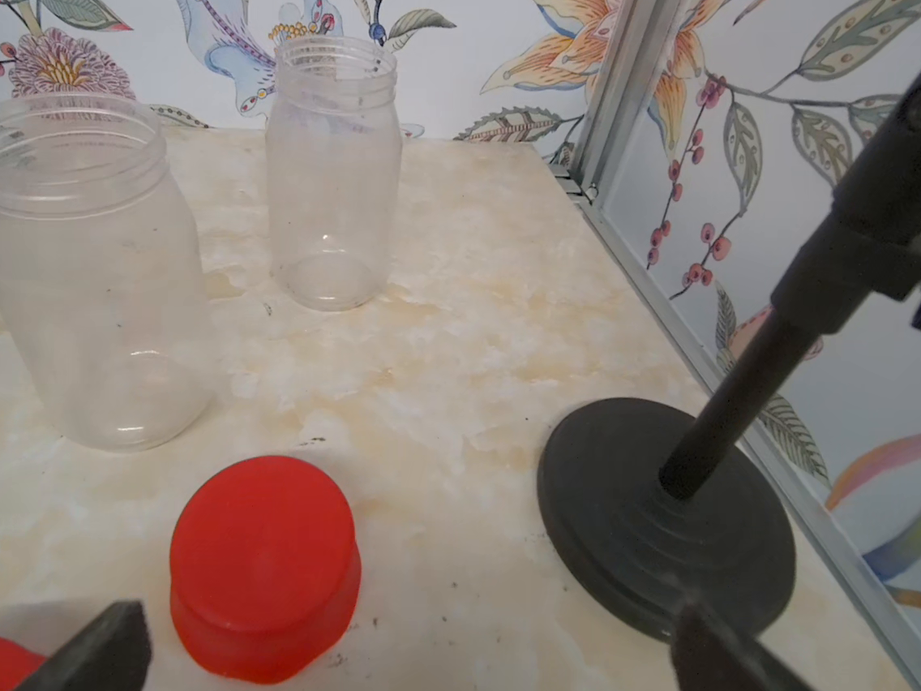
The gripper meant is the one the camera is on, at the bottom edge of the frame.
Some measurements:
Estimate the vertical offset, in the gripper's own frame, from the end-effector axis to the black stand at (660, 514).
The gripper should go 9 centimeters down.
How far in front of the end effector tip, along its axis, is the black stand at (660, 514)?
Around 12 centimeters to go.
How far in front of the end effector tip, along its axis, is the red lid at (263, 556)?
Around 8 centimeters to go.
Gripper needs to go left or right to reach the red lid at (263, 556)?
It's left for the red lid at (263, 556).
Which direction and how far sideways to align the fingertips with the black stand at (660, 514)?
I'd say 11 centimeters right.
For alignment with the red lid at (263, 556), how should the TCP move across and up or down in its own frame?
You'd move 5 centimeters left and 7 centimeters down.
